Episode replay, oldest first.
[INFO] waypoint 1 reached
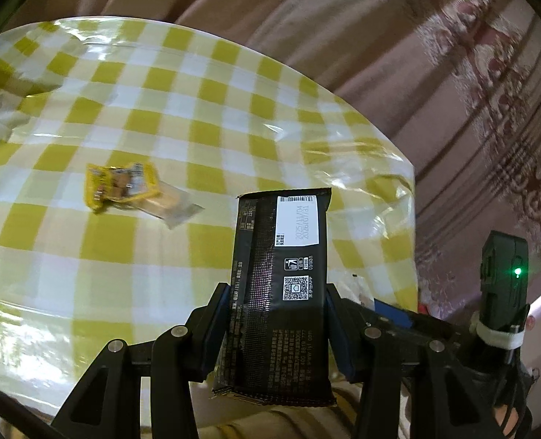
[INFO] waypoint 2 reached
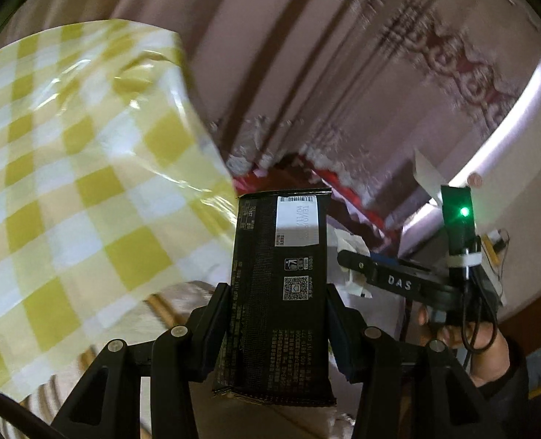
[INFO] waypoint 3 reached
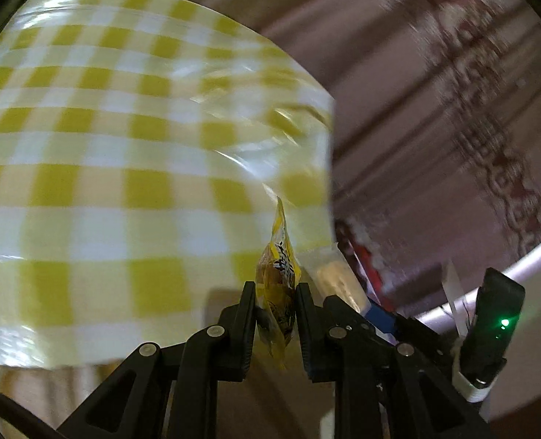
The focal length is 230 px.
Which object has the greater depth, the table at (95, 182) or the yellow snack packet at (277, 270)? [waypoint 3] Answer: The table.
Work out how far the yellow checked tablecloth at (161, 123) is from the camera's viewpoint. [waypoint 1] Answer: 31.9 cm.
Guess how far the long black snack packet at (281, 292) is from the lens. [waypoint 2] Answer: 10.6 cm.
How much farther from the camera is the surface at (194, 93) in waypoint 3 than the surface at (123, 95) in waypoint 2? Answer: 11.5 cm.
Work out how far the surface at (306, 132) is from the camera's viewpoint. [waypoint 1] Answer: 45.6 cm.
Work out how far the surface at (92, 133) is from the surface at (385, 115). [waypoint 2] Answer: 146.3 cm.
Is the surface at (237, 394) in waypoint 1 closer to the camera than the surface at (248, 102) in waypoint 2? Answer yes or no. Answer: Yes.
